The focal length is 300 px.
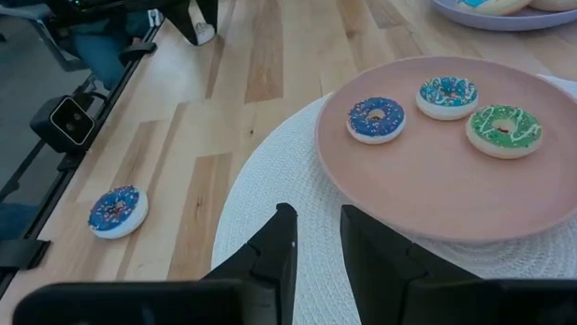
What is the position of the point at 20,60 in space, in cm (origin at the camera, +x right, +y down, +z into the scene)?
(-235.8, -89.6, 263.1)

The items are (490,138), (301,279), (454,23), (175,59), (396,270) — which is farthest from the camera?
(175,59)

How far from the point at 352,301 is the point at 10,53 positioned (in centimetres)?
384.9

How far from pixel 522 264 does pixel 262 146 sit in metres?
0.214

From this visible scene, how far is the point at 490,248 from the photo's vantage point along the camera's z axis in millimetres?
192

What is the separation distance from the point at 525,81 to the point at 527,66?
6.8 centimetres

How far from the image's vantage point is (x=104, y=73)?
505 millimetres

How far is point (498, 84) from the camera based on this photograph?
0.266m

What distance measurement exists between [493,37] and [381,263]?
1.251ft

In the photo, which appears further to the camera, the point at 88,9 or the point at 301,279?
the point at 88,9

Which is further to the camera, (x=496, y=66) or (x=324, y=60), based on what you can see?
(x=324, y=60)

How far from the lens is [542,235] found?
0.191 metres

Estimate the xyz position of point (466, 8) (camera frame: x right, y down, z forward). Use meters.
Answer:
(0.204, -0.176, 0.347)

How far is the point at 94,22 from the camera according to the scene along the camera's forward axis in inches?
25.69

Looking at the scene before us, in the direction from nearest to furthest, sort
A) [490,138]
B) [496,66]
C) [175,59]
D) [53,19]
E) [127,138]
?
[490,138]
[496,66]
[127,138]
[175,59]
[53,19]

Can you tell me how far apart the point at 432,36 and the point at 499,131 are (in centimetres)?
19.7

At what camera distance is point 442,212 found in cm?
20.8

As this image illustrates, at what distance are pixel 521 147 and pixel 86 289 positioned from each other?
26.2cm

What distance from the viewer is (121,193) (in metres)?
0.264

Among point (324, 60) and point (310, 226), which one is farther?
point (324, 60)

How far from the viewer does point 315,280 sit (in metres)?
0.198

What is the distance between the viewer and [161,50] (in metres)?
0.487

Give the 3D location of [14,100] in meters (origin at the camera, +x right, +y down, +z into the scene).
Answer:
(-1.944, -0.438, 2.120)
